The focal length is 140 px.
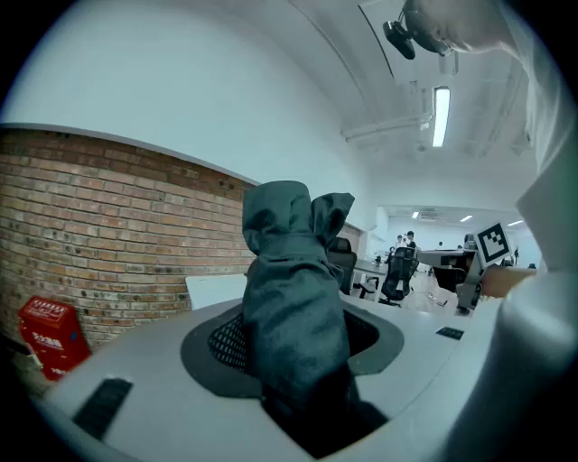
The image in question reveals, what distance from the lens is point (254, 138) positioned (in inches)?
31.40

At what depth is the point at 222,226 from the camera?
85.1 centimetres

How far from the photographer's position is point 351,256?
4.717 ft

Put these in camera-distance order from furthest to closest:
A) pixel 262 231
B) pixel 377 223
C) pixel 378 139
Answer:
pixel 377 223, pixel 378 139, pixel 262 231

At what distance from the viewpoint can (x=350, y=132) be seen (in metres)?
1.67

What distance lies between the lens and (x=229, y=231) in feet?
2.92

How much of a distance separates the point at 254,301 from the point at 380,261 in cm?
259.2

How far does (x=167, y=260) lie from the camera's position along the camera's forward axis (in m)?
0.61

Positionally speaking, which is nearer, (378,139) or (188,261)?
(188,261)

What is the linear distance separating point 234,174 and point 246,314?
871 mm

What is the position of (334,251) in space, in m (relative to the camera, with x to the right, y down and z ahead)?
(0.514, 0.240, 1.516)

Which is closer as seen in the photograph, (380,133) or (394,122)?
(394,122)

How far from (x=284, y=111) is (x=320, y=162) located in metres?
0.64

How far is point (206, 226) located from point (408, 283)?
2.64 meters

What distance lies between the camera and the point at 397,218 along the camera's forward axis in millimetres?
4487

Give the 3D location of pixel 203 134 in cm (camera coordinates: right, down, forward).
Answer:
(-46.5, -51.8, 57.5)

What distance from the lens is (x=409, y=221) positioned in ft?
13.73

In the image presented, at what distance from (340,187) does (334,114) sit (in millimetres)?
1101

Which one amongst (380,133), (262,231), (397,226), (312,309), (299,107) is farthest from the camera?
(397,226)

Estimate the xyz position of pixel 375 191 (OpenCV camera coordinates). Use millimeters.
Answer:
(2039, -929, 2889)

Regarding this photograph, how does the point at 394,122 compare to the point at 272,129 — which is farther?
the point at 394,122

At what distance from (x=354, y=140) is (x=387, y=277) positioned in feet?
7.30

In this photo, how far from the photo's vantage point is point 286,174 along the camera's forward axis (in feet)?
3.42
